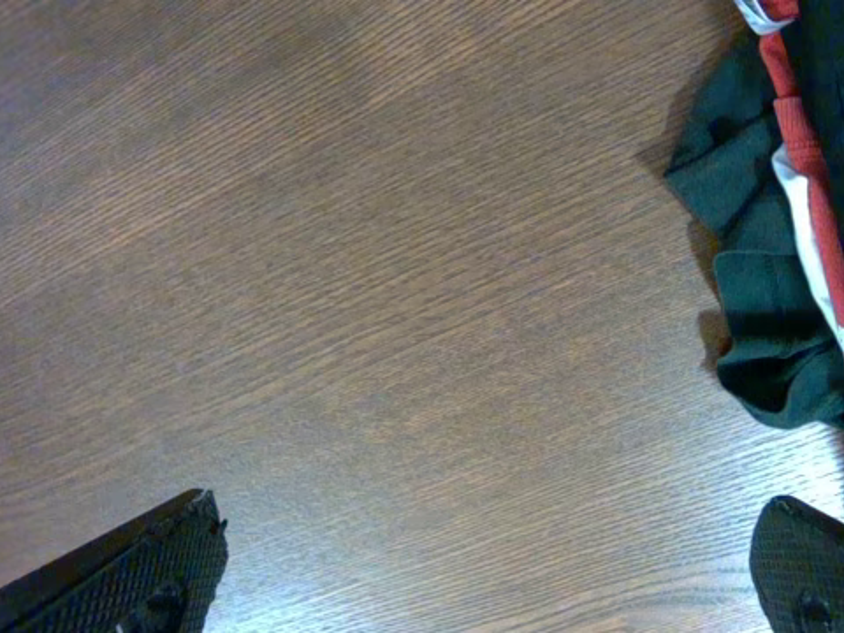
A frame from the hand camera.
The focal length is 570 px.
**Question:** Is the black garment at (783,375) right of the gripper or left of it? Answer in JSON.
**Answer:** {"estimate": "right"}

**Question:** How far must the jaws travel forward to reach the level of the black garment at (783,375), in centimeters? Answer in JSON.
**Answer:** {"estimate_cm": 13.6}

